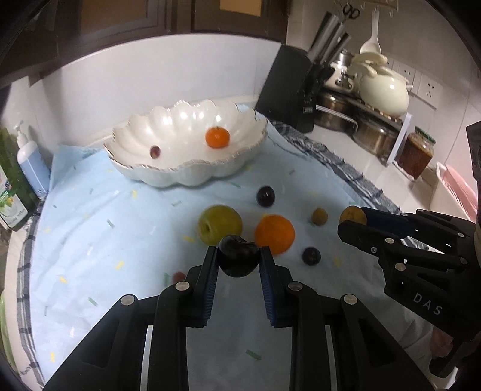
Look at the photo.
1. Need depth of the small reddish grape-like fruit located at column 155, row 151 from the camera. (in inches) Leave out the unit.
12.3
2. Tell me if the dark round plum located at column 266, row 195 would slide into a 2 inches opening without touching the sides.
Yes
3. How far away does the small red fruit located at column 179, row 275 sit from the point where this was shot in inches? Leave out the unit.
6.9
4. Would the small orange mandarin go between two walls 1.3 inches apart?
No
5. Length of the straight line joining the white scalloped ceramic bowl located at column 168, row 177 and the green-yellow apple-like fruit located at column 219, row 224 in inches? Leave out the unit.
3.7
